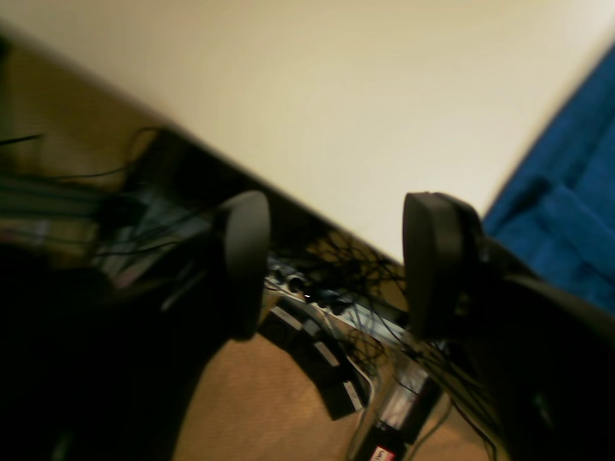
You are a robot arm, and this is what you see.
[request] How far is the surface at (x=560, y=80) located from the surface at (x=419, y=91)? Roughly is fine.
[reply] That's roughly 10 cm.
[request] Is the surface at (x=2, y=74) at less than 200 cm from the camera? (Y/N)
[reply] Y.
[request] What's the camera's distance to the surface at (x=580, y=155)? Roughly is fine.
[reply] It's 21 cm away.
